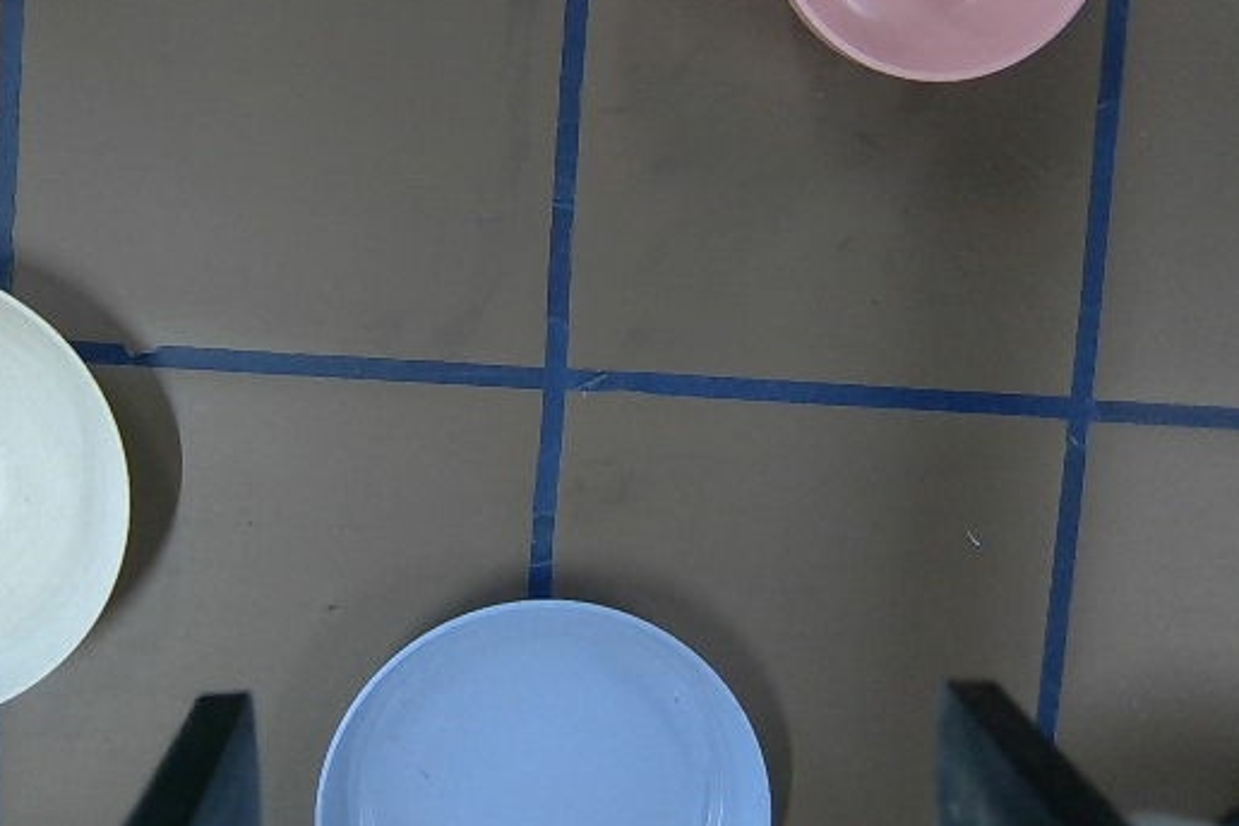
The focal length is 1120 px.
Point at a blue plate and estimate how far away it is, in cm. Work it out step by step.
Position in the image: (546, 743)
Opposite edges: (332, 743), (757, 743)
Size in the image = 757 - 332 = 425 px
True size ~ 18.8 cm
Distance from the camera = focal length * true size / size in the image = 1120 * 18.8 / 425 = 49.5 cm
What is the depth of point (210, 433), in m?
0.499
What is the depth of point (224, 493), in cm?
50.1
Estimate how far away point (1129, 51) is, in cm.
49.5
